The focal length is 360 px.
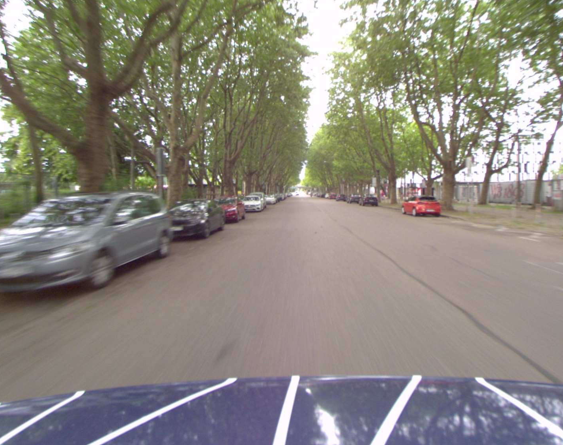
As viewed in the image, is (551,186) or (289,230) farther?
(551,186)

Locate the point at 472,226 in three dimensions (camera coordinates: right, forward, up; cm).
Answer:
(952, 1753, -18)

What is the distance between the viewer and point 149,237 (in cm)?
821

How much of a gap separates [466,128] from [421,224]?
33.2m

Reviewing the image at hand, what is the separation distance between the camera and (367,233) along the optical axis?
14.3m

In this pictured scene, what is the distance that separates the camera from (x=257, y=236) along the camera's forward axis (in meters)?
14.0

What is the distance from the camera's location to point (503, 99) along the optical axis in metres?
31.7

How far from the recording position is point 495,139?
40.1 meters

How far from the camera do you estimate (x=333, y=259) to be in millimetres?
8920

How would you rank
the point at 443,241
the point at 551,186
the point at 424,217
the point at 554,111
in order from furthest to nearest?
the point at 551,186, the point at 554,111, the point at 424,217, the point at 443,241

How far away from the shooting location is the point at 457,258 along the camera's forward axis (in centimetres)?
891

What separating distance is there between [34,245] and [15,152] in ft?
153

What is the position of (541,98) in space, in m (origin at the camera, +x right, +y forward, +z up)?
(24.44, 31.96, 11.67)

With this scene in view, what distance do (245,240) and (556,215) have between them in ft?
68.5

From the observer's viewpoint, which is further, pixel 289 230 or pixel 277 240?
pixel 289 230

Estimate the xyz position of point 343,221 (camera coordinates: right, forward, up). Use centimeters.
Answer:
(340, 1945, 6)

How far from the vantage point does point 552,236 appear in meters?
13.5

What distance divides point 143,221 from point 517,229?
1576 centimetres

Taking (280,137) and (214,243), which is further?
(280,137)

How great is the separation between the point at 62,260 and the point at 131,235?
1817 millimetres

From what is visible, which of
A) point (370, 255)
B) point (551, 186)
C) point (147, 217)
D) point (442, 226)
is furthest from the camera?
point (551, 186)

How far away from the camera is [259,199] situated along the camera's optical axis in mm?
33692

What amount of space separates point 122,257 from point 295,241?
6365mm
